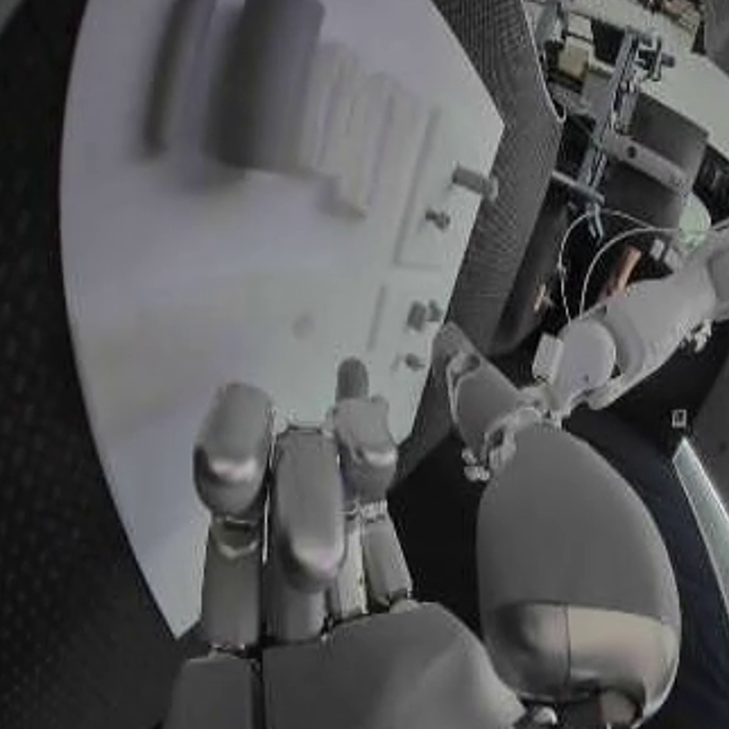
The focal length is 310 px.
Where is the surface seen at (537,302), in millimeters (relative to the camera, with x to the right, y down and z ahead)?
(949, -311, 1517)

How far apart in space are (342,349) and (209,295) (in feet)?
0.419

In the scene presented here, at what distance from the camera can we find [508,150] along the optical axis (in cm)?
36.1

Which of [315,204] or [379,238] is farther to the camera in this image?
[379,238]

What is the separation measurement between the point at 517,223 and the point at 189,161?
22.40 inches

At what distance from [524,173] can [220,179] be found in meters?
0.501

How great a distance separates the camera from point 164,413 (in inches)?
5.47

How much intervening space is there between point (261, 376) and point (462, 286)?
1.089 ft

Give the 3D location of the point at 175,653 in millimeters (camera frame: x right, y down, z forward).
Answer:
(-181, 192, 195)

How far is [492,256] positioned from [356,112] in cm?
39.1

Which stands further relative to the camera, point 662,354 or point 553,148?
point 553,148

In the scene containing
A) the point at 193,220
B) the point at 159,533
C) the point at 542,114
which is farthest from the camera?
the point at 542,114

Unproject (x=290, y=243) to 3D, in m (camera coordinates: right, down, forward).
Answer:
(-0.044, -0.057, 0.174)

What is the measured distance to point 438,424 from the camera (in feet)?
2.062

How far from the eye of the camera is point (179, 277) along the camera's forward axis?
129 mm

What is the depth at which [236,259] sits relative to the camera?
150 millimetres

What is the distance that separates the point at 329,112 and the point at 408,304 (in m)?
0.183

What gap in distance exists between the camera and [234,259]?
149 mm

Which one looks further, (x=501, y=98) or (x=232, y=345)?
(x=501, y=98)

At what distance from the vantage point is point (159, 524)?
15.4 centimetres

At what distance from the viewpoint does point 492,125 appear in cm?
29.4

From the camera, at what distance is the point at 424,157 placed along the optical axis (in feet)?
0.757

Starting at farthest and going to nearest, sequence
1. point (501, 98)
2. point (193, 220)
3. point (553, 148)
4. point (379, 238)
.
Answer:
1. point (553, 148)
2. point (501, 98)
3. point (379, 238)
4. point (193, 220)
